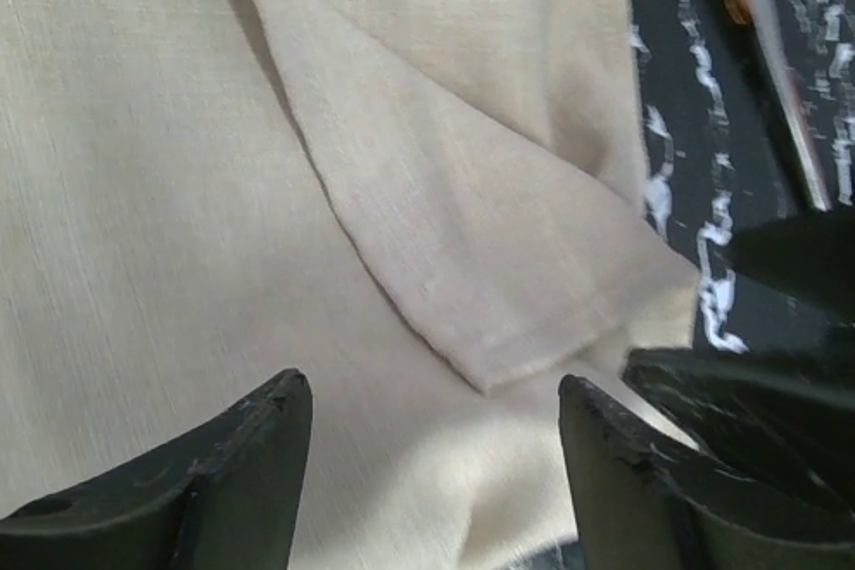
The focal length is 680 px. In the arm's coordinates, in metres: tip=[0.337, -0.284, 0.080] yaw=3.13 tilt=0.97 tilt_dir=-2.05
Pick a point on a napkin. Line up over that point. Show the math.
Napkin: at (154, 194)
Going straight down, the gripper lands at: (351, 367)
Gap right in the picture ≈ -0.049 m
Gap up in the picture ≈ 0.044 m
Picture right, in the arm's axes = (cos(yaw), sin(yaw)) = (cos(3.13), sin(3.13)) = (-1.000, 0.012)
Picture up, in the arm's axes = (-sin(yaw), cos(yaw)) = (-0.012, -1.000)
Move = gap right × picture right + gap up × picture up = -0.049 × (-1.000, 0.012) + 0.044 × (-0.012, -1.000) = (0.048, -0.045) m
Target = tip + move = (0.337, -0.284) + (0.048, -0.045) = (0.385, -0.329) m
Length of the move = √(0.048² + (-0.045)²) = 0.066 m
Lined up to begin with (within 0.02 m)? 0.066 ≥ 0.02, so no
